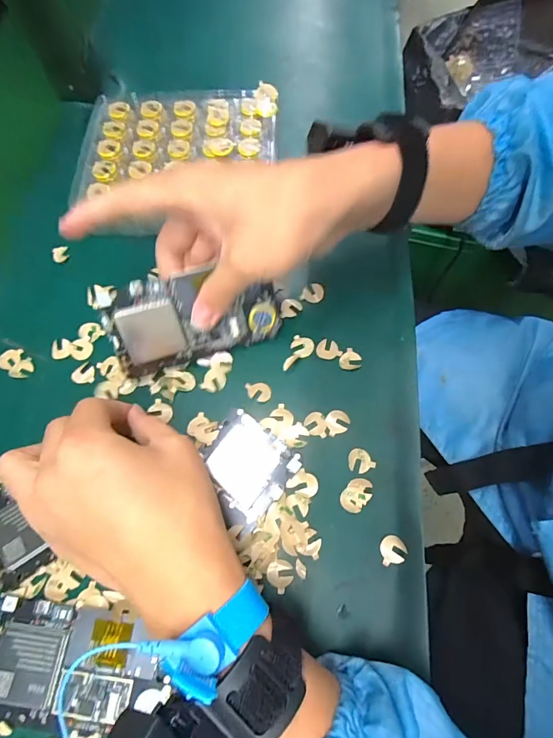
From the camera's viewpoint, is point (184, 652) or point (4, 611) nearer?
point (184, 652)

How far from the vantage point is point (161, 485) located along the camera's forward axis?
20.5 centimetres

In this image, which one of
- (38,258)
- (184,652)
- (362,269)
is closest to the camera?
(184,652)

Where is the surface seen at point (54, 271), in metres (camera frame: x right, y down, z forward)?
(-0.199, -0.086, 0.367)

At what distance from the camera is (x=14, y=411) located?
1.012ft

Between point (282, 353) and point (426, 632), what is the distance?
8.52 inches

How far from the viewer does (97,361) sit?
12.80 inches

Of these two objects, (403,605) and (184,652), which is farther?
(403,605)

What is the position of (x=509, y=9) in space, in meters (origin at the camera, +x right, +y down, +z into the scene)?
(0.331, -0.506, 0.594)

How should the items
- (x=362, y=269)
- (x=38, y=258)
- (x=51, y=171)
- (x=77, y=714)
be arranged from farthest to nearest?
(x=51, y=171) → (x=38, y=258) → (x=362, y=269) → (x=77, y=714)

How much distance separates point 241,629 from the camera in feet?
0.604

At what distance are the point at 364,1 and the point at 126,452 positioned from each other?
58.0 cm

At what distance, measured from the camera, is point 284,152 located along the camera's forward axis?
1.358 ft

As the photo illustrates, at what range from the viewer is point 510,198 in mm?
278

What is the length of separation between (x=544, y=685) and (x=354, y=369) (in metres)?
0.320

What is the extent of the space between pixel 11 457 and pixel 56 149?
34.1 centimetres

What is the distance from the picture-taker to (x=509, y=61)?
0.624 m

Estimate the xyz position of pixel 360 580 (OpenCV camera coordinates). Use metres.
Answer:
(0.056, 0.142, 0.258)

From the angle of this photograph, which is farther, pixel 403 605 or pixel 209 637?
pixel 403 605

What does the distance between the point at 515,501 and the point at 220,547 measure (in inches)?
12.56

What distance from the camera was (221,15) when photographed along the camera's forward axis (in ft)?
1.666

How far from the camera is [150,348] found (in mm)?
298

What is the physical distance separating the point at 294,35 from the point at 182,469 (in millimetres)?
527
